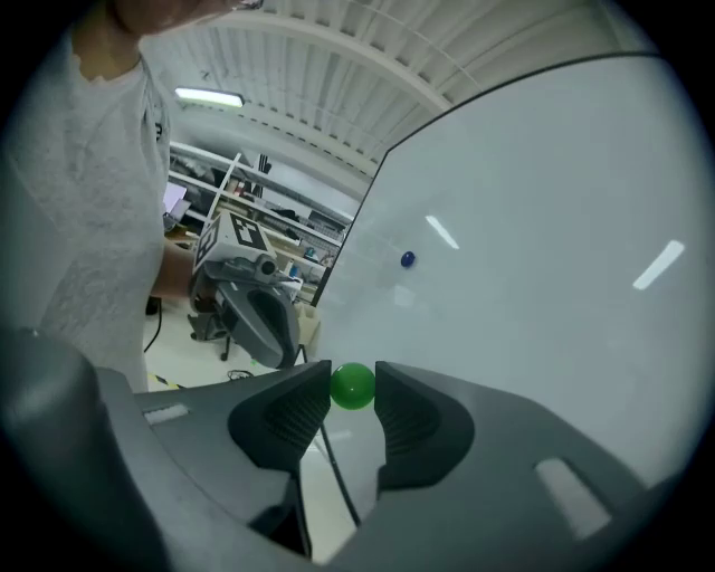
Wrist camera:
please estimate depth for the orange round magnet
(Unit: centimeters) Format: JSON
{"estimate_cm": null}
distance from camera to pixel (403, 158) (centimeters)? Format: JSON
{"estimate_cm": 45.7}
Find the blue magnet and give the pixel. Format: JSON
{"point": [408, 260]}
